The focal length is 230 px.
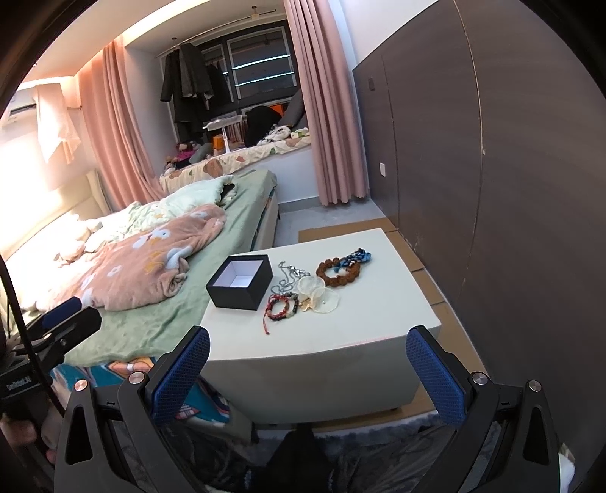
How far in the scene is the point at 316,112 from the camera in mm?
1504

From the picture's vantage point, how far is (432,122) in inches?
27.57

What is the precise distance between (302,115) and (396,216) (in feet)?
4.174

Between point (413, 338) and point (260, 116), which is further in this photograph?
point (260, 116)

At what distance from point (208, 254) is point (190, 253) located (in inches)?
2.45

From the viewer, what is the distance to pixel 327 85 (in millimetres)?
1384

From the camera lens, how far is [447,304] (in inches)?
34.44

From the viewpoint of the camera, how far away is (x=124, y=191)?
5.835ft

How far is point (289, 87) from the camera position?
2210mm

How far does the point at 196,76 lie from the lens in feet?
5.444

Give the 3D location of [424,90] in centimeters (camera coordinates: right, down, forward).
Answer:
(47.1, -67.8, 65.7)

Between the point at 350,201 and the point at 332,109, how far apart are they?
0.844 m

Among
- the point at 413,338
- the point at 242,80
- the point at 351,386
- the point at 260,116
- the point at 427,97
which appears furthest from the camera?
the point at 242,80

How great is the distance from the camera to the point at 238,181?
1584 millimetres

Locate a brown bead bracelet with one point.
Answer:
(337, 271)

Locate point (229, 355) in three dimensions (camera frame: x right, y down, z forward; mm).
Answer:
(-130, 158, 357)

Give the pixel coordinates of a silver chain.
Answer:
[288, 271]

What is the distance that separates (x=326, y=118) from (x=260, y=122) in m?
0.772

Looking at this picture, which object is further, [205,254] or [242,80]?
[242,80]
